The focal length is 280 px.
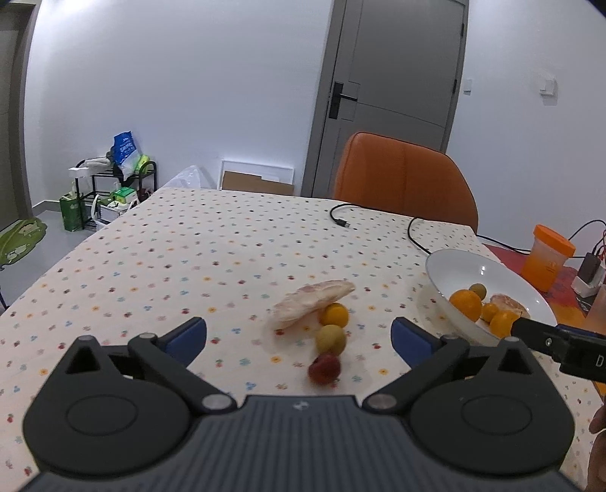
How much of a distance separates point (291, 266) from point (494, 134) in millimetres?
1385

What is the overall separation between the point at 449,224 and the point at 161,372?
645mm

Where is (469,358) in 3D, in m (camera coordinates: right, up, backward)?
(0.056, -0.036, -0.077)

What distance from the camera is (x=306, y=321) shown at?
0.255m

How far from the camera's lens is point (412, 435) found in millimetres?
47

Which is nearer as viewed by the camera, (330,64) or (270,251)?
(270,251)

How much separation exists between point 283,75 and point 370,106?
1.801 feet

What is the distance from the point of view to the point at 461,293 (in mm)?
260

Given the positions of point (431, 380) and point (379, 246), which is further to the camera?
point (379, 246)

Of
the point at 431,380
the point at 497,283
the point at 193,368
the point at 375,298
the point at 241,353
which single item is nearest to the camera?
the point at 431,380

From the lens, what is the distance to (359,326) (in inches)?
10.22

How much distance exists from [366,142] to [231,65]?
126.6 centimetres

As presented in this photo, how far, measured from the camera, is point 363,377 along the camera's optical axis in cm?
20.4

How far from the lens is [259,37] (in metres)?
1.299

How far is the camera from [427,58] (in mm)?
1312

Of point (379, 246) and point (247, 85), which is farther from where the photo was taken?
point (247, 85)

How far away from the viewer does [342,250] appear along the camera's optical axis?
0.387 metres

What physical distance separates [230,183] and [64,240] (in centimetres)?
131.5

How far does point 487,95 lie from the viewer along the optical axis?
1.092 m

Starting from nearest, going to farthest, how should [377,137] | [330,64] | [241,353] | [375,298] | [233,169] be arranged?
[241,353]
[375,298]
[377,137]
[330,64]
[233,169]

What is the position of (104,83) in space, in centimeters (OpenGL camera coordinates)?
(-137.6, 118.8, -134.9)

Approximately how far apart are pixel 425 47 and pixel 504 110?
69.1 centimetres

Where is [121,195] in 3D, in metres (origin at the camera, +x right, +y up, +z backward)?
(-1.058, 0.334, -1.404)
